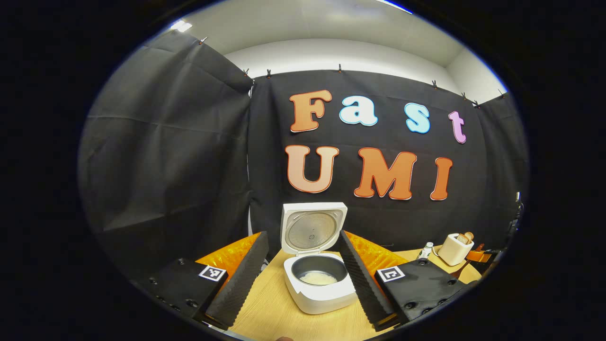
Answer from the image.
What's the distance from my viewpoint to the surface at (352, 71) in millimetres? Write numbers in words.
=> Eight hundred twenty-six millimetres
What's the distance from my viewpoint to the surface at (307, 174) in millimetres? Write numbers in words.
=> Nine hundred twenty millimetres
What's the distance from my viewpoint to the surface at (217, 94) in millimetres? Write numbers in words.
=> Six hundred sixty-three millimetres
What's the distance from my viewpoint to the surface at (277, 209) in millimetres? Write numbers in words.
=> One thousand nine millimetres
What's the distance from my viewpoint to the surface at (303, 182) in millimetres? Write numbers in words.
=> Nine hundred thirty-two millimetres
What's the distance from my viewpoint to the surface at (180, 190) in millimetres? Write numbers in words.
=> Four hundred ninety-two millimetres
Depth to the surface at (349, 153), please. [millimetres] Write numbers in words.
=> Eight hundred forty-nine millimetres
